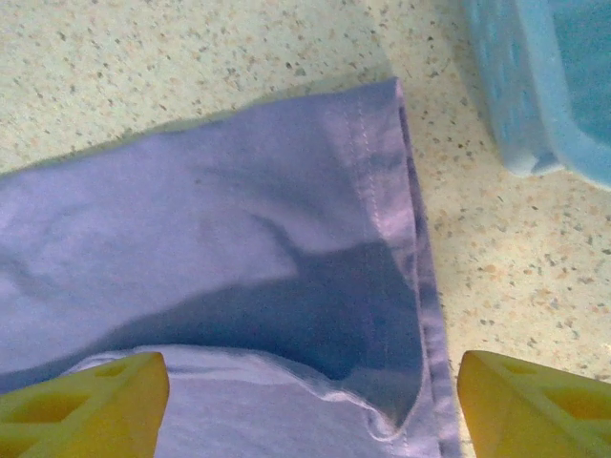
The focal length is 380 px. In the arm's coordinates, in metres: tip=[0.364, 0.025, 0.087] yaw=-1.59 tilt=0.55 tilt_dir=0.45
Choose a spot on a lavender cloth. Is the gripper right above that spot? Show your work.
Lavender cloth: pixel (262, 231)
Where the gripper would land: (356, 314)
Error right in the picture ≈ -0.043 m
Error up in the picture ≈ 0.037 m
Picture right, in the arm's axes = (cos(yaw), sin(yaw)) = (cos(-1.59), sin(-1.59)) = (-0.019, -1.000)
Picture up, in the arm's axes = (-sin(yaw), cos(yaw)) = (1.000, -0.019)
Move = error right × picture right + error up × picture up = -0.043 × (-0.019, -1.000) + 0.037 × (1.000, -0.019) = (0.038, 0.042) m
Goal = tip + move = (0.364, 0.025) + (0.038, 0.042) = (0.402, 0.067) m
Distance to move = √(0.038² + 0.042²) = 0.057 m
Lined up (within 0.02 m)? 0.057 ≥ 0.02, so no
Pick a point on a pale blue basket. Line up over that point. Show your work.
Pale blue basket: pixel (541, 50)
Where the gripper would land: (356, 314)
Error right in the picture ≈ 0.051 m
Error up in the picture ≈ 0.070 m
Picture right, in the arm's axes = (cos(yaw), sin(yaw)) = (cos(-1.59), sin(-1.59)) = (-0.019, -1.000)
Picture up, in the arm's axes = (-sin(yaw), cos(yaw)) = (1.000, -0.019)
Move = error right × picture right + error up × picture up = 0.051 × (-0.019, -1.000) + 0.070 × (1.000, -0.019) = (0.069, -0.052) m
Goal = tip + move = (0.364, 0.025) + (0.069, -0.052) = (0.433, -0.027) m
Distance to move = √(0.069² + (-0.052)²) = 0.086 m
Lined up before the move (within 0.02 m)? 0.086 ≥ 0.02, so no
